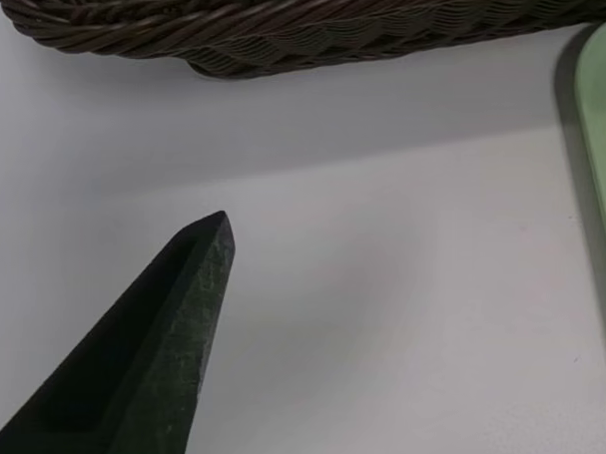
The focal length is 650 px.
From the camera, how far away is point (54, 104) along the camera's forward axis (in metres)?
0.343

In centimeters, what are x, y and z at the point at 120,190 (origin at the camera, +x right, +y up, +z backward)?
(-8.3, 1.7, -32.1)

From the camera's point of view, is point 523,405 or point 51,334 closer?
point 523,405

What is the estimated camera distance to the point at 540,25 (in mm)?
285

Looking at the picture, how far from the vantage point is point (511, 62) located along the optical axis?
0.962ft

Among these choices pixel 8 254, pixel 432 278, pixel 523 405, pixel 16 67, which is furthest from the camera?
pixel 16 67

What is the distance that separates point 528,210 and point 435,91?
7.2 cm

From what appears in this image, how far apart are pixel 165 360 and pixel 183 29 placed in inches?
5.94

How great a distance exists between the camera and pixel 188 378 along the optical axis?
0.103 metres

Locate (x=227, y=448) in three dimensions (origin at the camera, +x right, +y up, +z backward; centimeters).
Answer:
(-3.1, -9.3, -27.5)

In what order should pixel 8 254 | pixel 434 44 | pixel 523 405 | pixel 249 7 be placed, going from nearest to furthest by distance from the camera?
pixel 249 7 < pixel 523 405 < pixel 434 44 < pixel 8 254

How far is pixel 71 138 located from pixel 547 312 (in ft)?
0.782

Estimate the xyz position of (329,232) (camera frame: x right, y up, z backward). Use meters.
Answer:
(0.013, -0.003, -0.291)

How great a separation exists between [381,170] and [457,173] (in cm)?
3.5

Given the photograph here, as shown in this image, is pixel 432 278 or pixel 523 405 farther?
pixel 432 278

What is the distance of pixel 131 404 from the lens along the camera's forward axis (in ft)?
0.269

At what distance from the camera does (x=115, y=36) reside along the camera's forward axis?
221mm

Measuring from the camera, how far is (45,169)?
33.3 centimetres

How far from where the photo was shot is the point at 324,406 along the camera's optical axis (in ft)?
0.887

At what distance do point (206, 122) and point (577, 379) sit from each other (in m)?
0.206

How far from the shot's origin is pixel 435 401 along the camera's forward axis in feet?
0.852

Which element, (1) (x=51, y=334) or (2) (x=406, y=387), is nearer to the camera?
(2) (x=406, y=387)

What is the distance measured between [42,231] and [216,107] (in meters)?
0.099
